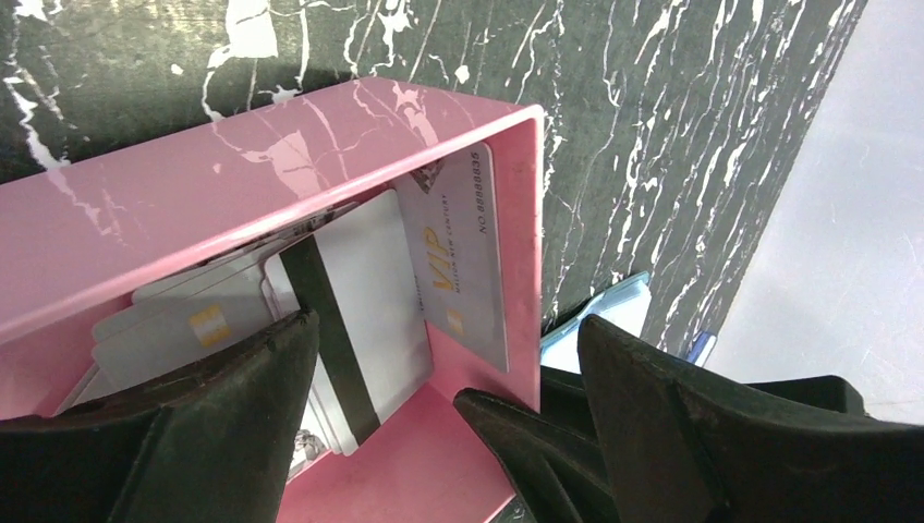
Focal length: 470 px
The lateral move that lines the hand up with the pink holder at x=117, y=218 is 6.0 cm to the left.
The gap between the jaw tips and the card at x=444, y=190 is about 4.1 cm.
